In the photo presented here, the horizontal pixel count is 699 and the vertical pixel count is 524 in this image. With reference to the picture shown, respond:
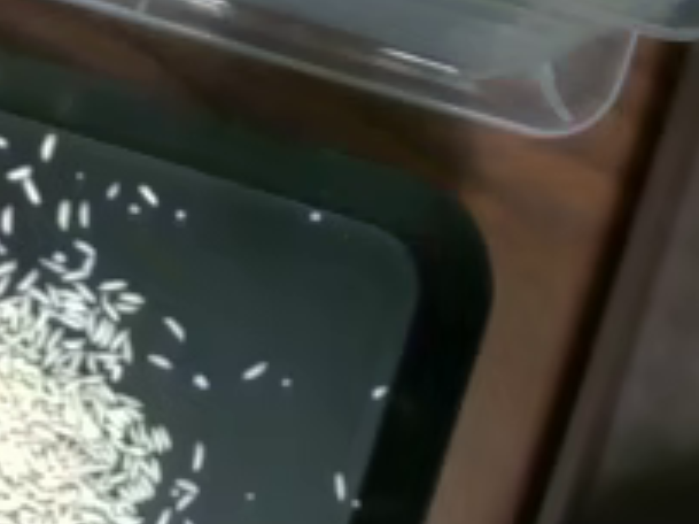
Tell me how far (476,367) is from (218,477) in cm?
7.2

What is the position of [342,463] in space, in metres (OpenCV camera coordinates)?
(-0.002, 0.052, 0.284)

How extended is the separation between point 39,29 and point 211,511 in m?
0.129

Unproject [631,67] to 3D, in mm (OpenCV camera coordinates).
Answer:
(73, -50, 296)

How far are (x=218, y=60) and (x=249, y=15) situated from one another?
0.014 meters

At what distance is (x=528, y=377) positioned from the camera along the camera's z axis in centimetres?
29.1

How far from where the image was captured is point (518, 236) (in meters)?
0.292

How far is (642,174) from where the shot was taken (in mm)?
296

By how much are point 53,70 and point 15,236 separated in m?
0.042

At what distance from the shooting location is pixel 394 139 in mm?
289

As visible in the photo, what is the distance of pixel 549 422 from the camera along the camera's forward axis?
0.291 m

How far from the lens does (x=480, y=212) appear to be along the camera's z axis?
291 millimetres

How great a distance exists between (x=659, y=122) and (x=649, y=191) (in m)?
0.018

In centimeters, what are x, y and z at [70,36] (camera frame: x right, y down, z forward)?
(-7.1, -5.7, 28.2)

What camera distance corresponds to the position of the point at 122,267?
0.280m

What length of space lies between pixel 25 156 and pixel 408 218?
0.318ft

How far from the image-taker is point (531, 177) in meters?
0.293

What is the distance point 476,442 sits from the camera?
0.289 m
